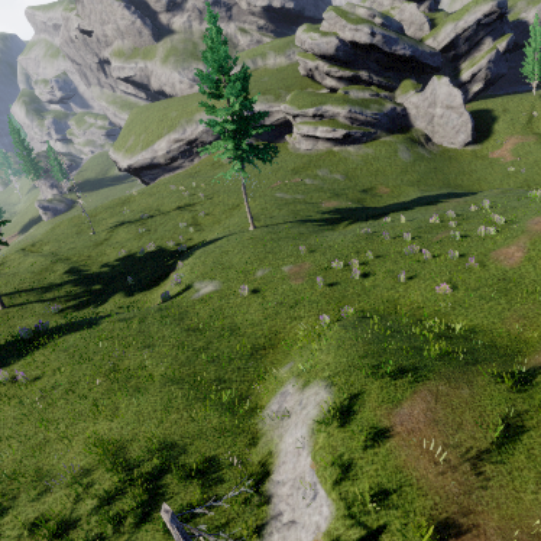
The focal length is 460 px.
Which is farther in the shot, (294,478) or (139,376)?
(139,376)

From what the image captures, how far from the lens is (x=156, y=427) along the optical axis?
1744 centimetres

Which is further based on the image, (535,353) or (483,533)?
(535,353)

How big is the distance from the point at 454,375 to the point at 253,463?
6864mm

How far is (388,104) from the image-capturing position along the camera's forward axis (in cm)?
5596

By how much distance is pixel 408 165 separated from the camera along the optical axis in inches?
1939

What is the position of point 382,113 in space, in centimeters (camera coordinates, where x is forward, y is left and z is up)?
(5477, -1402, 1962)

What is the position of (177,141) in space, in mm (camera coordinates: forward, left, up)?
(61905, 12062, 17410)

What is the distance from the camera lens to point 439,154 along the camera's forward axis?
53.1 meters

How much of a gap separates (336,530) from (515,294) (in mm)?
13050

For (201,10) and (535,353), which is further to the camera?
(201,10)

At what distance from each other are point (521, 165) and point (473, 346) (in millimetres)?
38730

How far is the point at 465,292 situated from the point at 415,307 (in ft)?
7.54

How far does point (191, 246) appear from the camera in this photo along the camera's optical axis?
123 feet

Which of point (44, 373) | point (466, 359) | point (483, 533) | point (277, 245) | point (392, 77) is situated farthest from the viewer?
point (392, 77)

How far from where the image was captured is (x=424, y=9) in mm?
62974

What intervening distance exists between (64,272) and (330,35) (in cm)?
4100

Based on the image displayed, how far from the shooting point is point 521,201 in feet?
99.9

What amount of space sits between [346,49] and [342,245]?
38061 millimetres

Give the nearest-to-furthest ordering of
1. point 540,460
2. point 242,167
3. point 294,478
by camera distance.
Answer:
point 540,460 < point 294,478 < point 242,167

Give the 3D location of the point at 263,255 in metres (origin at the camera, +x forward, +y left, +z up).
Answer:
(29.34, 0.27, 1.08)

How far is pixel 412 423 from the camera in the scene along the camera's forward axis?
12710 mm

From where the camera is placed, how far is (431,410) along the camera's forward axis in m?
13.0
